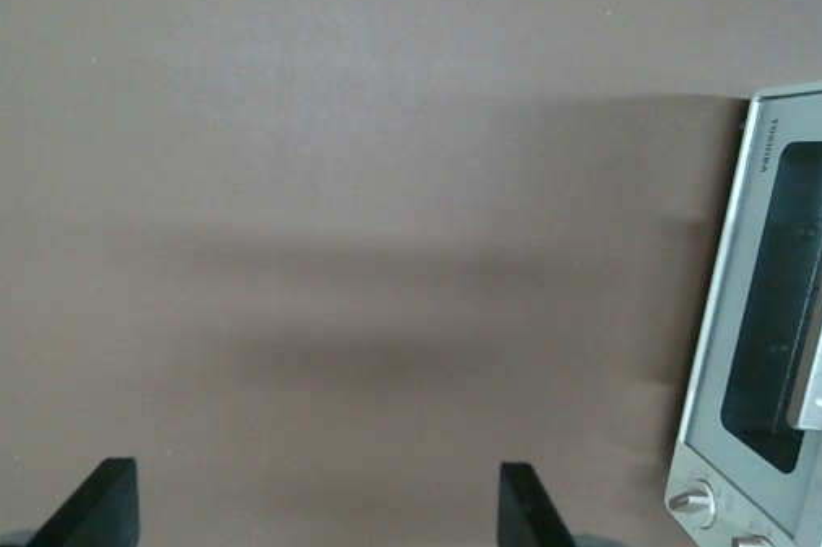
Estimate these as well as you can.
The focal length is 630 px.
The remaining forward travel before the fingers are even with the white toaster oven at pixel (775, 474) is 10.0 in.
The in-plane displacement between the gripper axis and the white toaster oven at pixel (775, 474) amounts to 11.2 in right and 5.3 in down.
